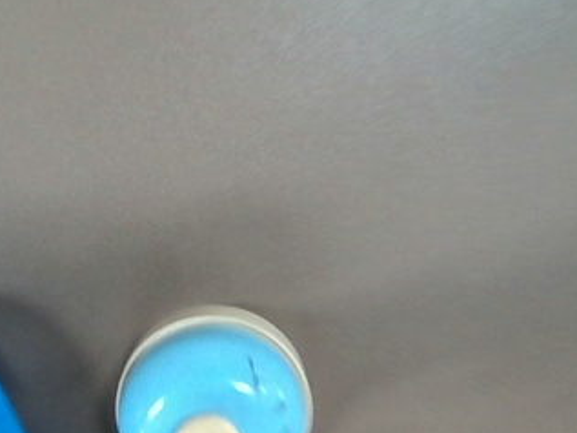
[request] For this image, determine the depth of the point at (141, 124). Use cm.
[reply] 22.5 centimetres.
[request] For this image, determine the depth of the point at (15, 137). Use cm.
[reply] 22.2 centimetres.
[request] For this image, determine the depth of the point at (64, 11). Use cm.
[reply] 22.0 centimetres.
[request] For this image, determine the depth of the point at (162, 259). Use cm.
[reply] 22.9 centimetres.
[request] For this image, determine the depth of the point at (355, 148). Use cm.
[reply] 23.0 centimetres.
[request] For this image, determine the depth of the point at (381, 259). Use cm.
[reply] 23.5 centimetres.
